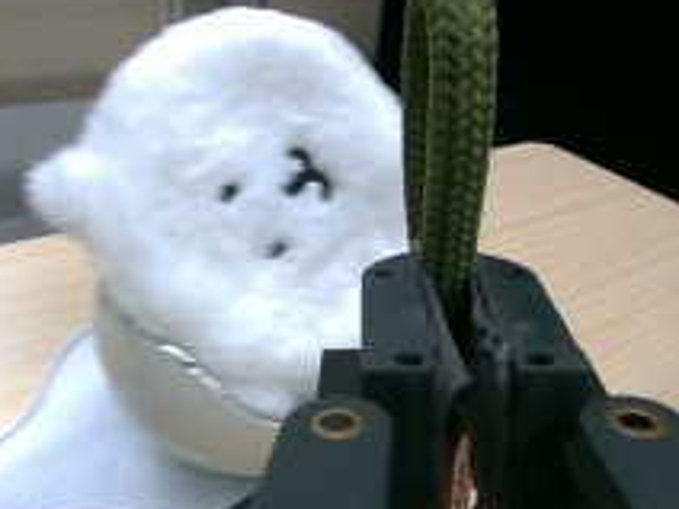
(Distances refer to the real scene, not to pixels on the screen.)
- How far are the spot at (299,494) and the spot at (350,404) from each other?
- 15 mm.
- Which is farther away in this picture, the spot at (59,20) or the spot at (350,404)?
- The spot at (59,20).
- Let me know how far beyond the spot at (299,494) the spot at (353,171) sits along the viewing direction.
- 198 mm.
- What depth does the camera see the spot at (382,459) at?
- 66 mm.
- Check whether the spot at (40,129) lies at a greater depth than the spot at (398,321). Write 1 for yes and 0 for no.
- 1
